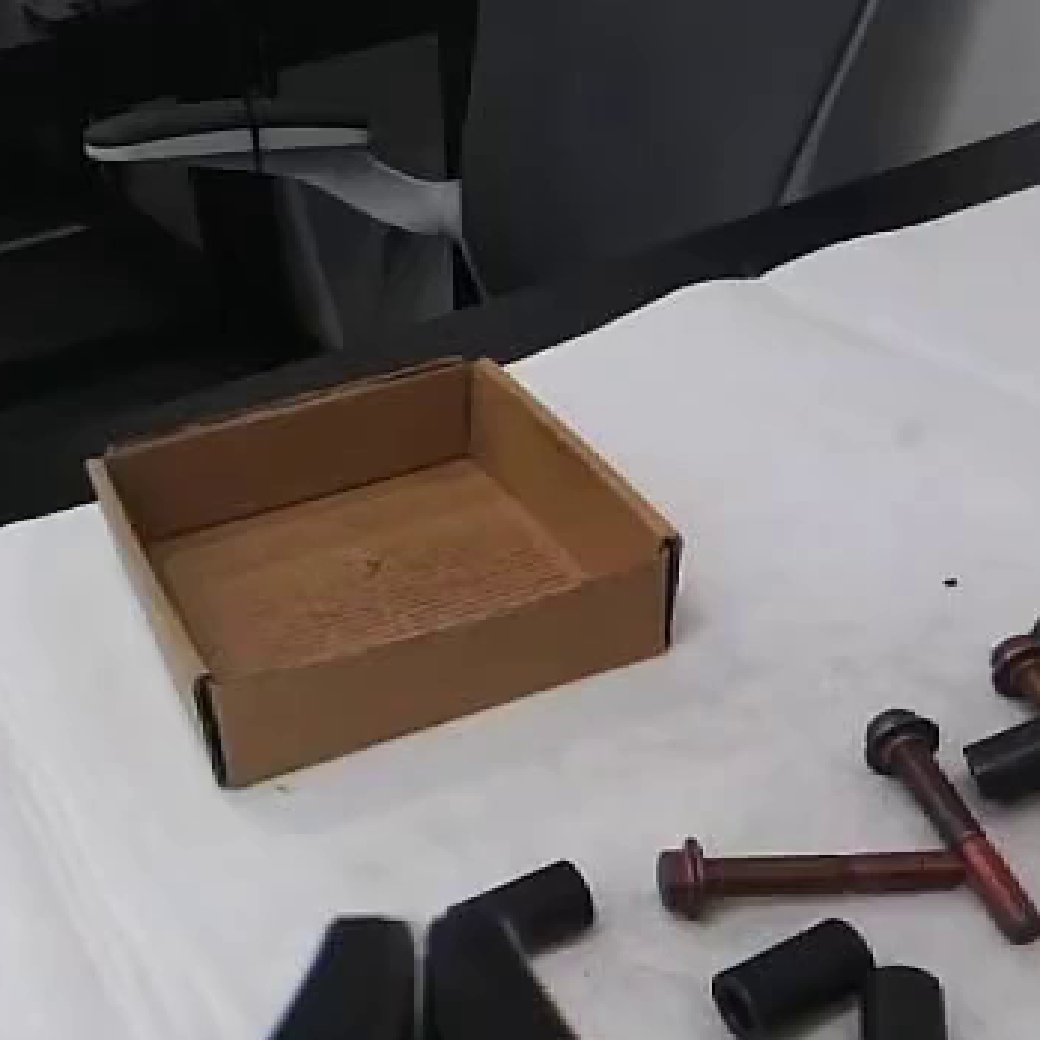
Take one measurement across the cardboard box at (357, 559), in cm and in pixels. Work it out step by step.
Actual size ≈ 15.4 cm
Edges: (152, 626), (615, 477)
Size in the image = √((615 - 152)² + (626 - 477)²) = 486 px
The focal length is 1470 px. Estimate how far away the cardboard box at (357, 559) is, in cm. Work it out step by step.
Depth = focal length × actual size / size in the image = 1470 × 15.4 / 486 = 46.6 cm
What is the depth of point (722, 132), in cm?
102.3
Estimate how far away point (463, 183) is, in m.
1.32
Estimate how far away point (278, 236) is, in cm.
216.1
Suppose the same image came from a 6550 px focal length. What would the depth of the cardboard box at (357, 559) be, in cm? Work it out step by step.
Depth = focal length × actual size / size in the image = 6550 × 15.4 / 486 = 207.6 cm
